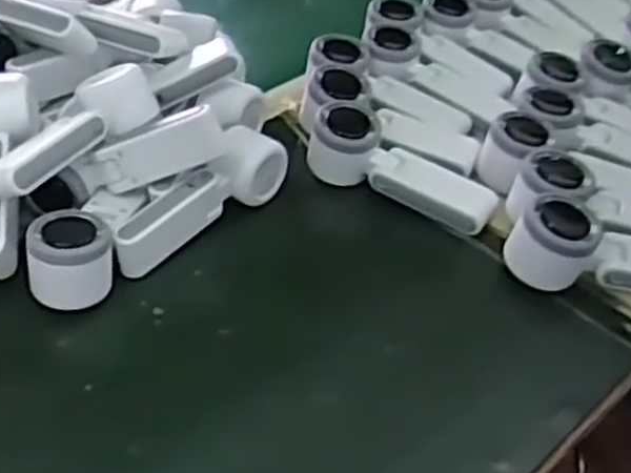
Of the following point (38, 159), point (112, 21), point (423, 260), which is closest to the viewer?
point (38, 159)

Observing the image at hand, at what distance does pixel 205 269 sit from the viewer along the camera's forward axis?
2.111ft

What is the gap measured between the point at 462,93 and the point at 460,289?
0.860 feet

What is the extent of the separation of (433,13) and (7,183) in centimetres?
48.9

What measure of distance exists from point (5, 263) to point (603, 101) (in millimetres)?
545

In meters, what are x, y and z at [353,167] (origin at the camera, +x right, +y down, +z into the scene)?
(0.032, -0.058, 0.709)

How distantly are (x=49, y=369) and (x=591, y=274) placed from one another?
39.5 cm

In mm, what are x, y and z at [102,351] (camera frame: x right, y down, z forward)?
(-148, 80, 582)

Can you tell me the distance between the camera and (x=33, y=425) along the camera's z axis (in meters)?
0.54

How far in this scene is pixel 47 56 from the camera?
2.403ft

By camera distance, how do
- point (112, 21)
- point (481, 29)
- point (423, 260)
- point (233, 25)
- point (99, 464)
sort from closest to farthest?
point (99, 464)
point (423, 260)
point (112, 21)
point (481, 29)
point (233, 25)

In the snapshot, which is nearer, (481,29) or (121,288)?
(121,288)

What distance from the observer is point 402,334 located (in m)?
0.61

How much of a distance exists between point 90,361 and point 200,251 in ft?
0.42

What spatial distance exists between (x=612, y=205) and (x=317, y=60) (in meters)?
0.29

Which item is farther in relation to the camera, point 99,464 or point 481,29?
point 481,29

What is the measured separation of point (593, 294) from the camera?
63.3 centimetres

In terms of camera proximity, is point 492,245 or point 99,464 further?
point 492,245

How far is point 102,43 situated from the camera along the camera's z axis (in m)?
0.73

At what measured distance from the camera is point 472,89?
2.698ft

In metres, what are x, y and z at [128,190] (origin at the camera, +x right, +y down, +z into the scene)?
(-0.147, -0.036, 0.660)

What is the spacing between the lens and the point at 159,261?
0.64 m

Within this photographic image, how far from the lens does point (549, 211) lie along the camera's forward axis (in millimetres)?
620
